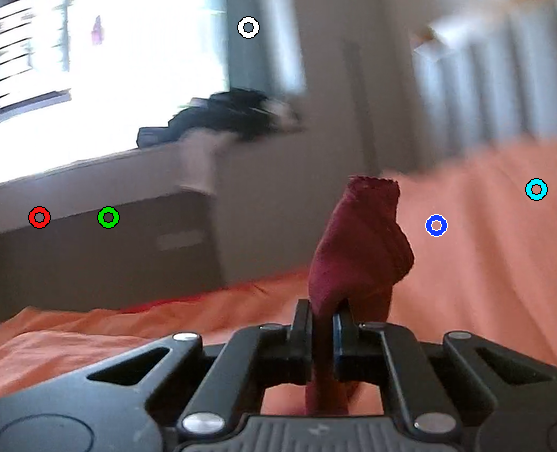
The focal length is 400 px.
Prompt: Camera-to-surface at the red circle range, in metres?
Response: 1.43

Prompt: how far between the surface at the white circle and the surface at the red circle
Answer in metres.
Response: 1.40

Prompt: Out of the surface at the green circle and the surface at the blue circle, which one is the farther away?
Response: surface at the green circle

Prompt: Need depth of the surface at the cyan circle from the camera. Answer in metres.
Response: 0.32

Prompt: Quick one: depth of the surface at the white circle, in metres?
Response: 1.92

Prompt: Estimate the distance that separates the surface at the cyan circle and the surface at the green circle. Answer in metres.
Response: 1.99

